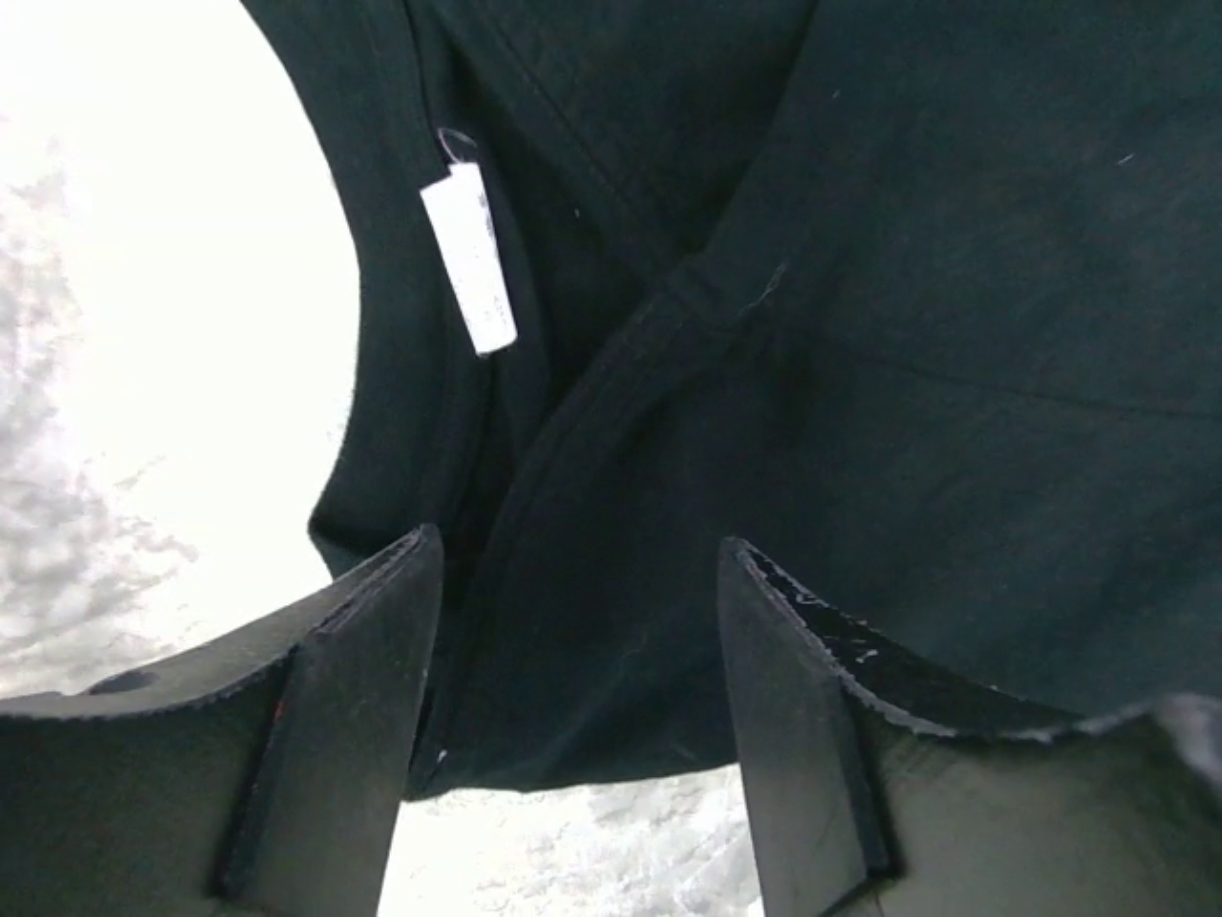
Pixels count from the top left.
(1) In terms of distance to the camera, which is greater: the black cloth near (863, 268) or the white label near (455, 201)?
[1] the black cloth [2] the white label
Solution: 1
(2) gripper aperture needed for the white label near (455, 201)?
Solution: 0.4 inches
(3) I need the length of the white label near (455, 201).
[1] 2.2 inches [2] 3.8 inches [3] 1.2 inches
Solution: 3
